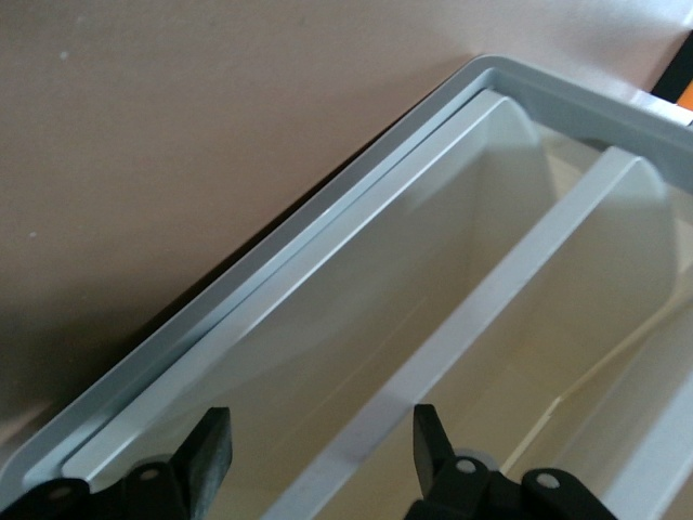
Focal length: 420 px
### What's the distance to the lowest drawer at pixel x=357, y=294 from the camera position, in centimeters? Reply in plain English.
The camera is separated from the lowest drawer at pixel x=357, y=294 by 21.3 cm.

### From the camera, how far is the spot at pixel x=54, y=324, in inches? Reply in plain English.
In camera coordinates, the spot at pixel x=54, y=324 has a depth of 5.4 in.

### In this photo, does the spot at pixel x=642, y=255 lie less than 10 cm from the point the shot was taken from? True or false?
false

